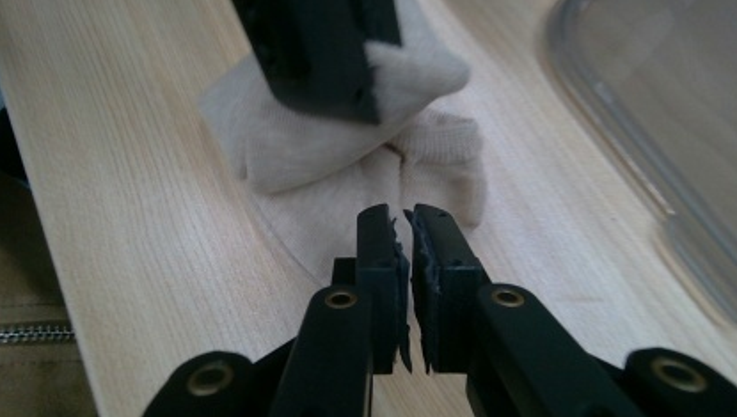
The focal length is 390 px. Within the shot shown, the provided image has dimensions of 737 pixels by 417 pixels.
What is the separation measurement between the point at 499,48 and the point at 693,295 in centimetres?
11.4

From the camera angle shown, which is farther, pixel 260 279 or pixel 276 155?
pixel 260 279

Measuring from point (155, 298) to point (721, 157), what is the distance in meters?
0.211

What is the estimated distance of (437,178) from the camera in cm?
11.2

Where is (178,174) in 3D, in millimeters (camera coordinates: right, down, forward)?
(-70, -12, 142)

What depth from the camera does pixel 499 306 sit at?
6.2 cm

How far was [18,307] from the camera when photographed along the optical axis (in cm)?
14.1

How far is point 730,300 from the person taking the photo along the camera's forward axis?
129 mm

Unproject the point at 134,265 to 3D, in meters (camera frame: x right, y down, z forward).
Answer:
(-0.081, 0.020, 0.132)

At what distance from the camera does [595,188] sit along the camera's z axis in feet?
0.462

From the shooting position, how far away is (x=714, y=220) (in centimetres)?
13.7

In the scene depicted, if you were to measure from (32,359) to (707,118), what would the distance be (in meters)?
0.267

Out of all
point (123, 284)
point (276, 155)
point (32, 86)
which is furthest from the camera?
point (32, 86)

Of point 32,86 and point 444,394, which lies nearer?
point 444,394

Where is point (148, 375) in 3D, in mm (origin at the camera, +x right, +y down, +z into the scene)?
(-71, 54, 122)

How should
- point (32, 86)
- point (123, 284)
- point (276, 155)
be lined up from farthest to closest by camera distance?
point (32, 86)
point (123, 284)
point (276, 155)

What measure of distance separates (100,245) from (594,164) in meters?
0.181

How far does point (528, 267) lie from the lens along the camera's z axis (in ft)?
0.436

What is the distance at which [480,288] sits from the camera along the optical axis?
67 mm

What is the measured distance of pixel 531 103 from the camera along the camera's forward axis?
0.151m

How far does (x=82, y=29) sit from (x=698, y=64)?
0.254 m

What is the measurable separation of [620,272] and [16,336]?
0.711ft

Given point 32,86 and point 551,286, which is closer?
point 551,286
